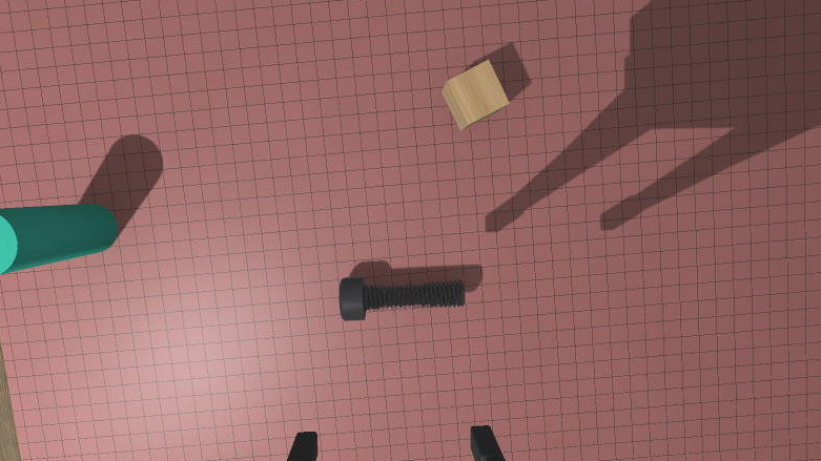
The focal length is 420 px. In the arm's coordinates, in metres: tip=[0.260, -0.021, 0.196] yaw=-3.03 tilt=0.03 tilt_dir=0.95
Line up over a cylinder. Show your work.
Cylinder: at (29, 236)
Going straight down, the gripper lands at: (394, 323)
Gap right in the picture: about -0.165 m
Gap up in the picture: about 0.065 m
Picture right, in the arm's axes = (cos(yaw), sin(yaw)) = (cos(-3.03), sin(-3.03)) = (-0.994, -0.111)
Picture up, in the arm's axes = (-sin(yaw), cos(yaw)) = (0.111, -0.994)
Move = gap right * picture right + gap up * picture up = -0.165 * (-0.994, -0.111) + 0.065 * (0.111, -0.994) = (0.171, -0.046) m
Target = tip + move = (0.260, -0.021) + (0.171, -0.046) = (0.431, -0.067) m
Length of the move = sqrt(0.171^2 + (-0.046)^2) = 0.177 m
Lined up to begin with (within 0.02 m)? 0.177 >= 0.02, so no
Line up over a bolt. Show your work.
Bolt: at (397, 296)
Going straight down, the gripper lands at: (394, 323)
Gap right in the picture: about 0.002 m
Gap up in the picture: about 0.022 m
Picture right, in the arm's axes = (cos(yaw), sin(yaw)) = (cos(-3.03), sin(-3.03)) = (-0.994, -0.111)
Picture up, in the arm's axes = (-sin(yaw), cos(yaw)) = (0.111, -0.994)
Move = gap right * picture right + gap up * picture up = 0.002 * (-0.994, -0.111) + 0.022 * (0.111, -0.994) = (0.000, -0.022) m
Target = tip + move = (0.260, -0.021) + (0.000, -0.022) = (0.260, -0.043) m
Length of the move = sqrt(0.000^2 + (-0.022)^2) = 0.022 m
Lined up to begin with (within 0.02 m)? 0.022 >= 0.02, so no
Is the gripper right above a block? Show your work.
Block: at (474, 95)
Going straight down, the gripper lands at: (394, 323)
Gap right in the picture: about 0.045 m
Gap up in the picture: about 0.131 m
Picture right, in the arm's axes = (cos(yaw), sin(yaw)) = (cos(-3.03), sin(-3.03)) = (-0.994, -0.111)
Picture up, in the arm's axes = (-sin(yaw), cos(yaw)) = (0.111, -0.994)
Move = gap right * picture right + gap up * picture up = 0.045 * (-0.994, -0.111) + 0.131 * (0.111, -0.994) = (-0.030, -0.135) m
Target = tip + move = (0.260, -0.021) + (-0.030, -0.135) = (0.230, -0.156) m
Length of the move = sqrt((-0.030)^2 + (-0.135)^2) = 0.138 m
Lined up (within 0.02 m)? 0.138 >= 0.02, so no
